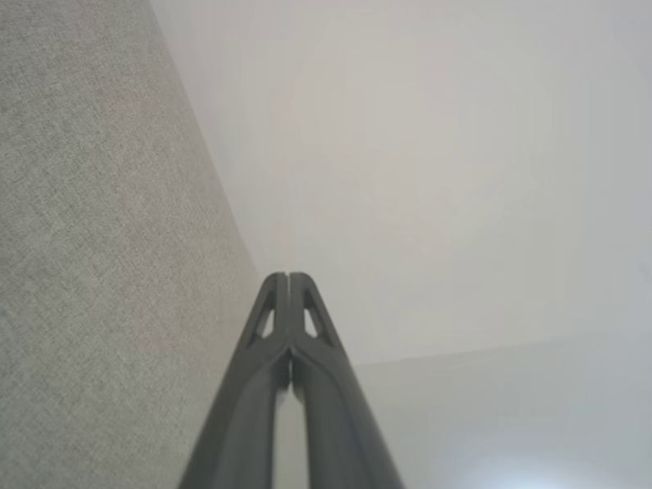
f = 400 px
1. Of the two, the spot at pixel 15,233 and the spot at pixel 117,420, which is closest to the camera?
the spot at pixel 15,233
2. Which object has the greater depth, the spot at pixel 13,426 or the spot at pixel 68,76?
the spot at pixel 68,76
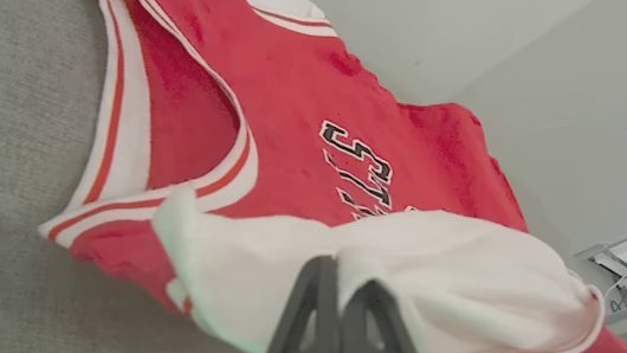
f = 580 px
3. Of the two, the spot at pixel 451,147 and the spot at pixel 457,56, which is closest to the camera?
the spot at pixel 451,147
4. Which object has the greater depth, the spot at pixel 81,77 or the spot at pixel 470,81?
the spot at pixel 470,81
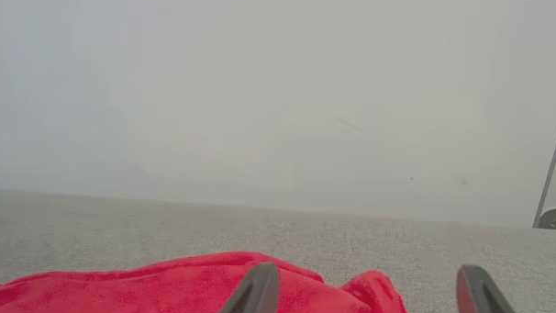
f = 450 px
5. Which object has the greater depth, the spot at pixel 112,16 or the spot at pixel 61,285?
the spot at pixel 112,16
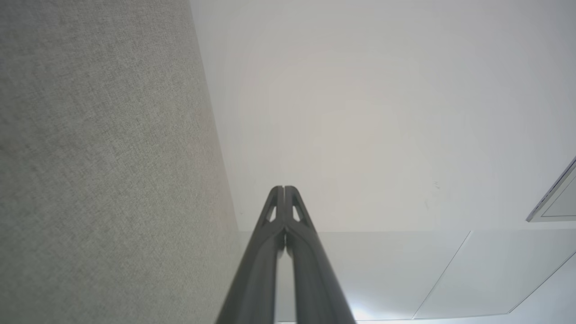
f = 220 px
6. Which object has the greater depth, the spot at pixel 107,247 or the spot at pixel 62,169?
the spot at pixel 107,247
